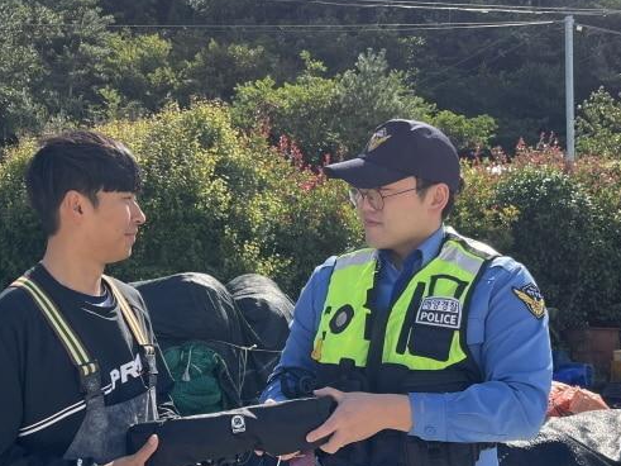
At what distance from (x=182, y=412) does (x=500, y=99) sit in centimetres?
3619

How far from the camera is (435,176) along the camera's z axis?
2.60 m

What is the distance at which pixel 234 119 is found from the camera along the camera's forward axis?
14.7 meters

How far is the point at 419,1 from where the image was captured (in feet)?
145

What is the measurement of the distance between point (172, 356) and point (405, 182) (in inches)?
192

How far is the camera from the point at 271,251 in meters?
10.1

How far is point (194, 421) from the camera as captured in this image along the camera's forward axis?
2.23 m

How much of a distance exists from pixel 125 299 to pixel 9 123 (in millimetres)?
31737

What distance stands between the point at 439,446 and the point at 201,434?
1.94ft

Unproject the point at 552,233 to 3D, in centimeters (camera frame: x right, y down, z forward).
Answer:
(262, 1, 1145)

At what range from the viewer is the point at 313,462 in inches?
105

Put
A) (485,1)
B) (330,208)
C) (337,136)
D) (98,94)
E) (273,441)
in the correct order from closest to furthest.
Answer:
1. (273,441)
2. (330,208)
3. (337,136)
4. (98,94)
5. (485,1)

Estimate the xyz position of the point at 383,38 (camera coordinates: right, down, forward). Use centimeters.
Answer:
(288, -771, 4141)

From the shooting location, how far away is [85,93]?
35.1 metres

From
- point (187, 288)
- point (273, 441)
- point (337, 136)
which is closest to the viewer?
point (273, 441)

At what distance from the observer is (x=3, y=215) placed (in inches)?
403

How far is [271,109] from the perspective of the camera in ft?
78.3

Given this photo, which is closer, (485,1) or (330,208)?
(330,208)

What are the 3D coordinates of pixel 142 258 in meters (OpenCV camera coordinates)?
(-1.61, 0.25, 9.71)

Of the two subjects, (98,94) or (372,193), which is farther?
(98,94)

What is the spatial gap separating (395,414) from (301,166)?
379 inches

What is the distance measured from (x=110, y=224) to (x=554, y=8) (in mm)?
46501

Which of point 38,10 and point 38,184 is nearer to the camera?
point 38,184
